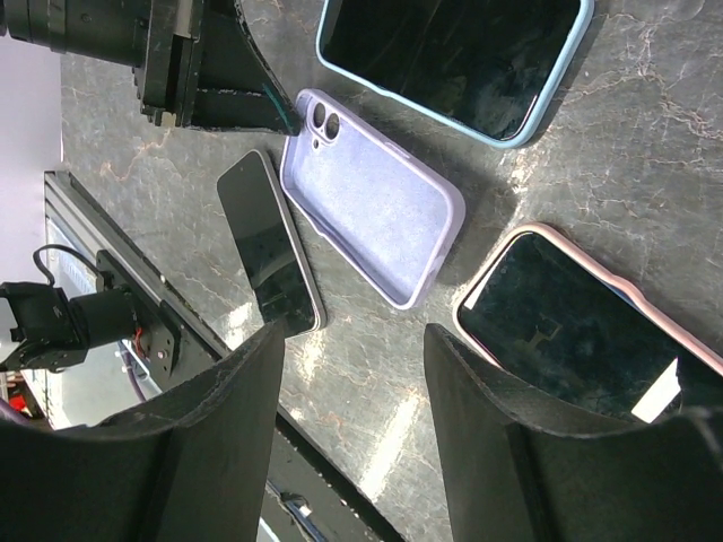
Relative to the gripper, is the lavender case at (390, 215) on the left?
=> no
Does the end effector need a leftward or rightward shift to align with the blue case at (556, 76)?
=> right
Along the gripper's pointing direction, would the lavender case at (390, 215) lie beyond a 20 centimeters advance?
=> no
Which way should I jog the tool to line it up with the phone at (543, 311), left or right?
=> right
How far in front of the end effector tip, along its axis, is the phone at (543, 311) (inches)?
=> 1.8
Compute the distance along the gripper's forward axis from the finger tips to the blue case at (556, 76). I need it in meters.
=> 0.110
